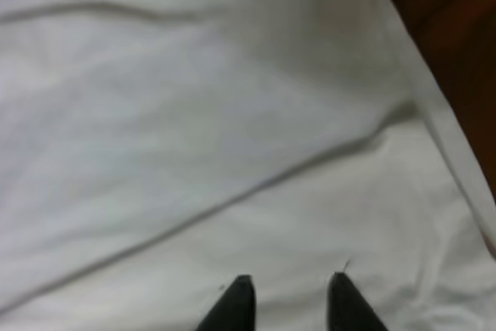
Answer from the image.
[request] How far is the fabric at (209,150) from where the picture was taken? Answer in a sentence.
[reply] It's about 23.8 centimeters away.
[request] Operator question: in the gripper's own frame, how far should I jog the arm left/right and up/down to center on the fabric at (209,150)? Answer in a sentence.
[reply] Shift 5.0 centimeters left and 2.2 centimeters down.
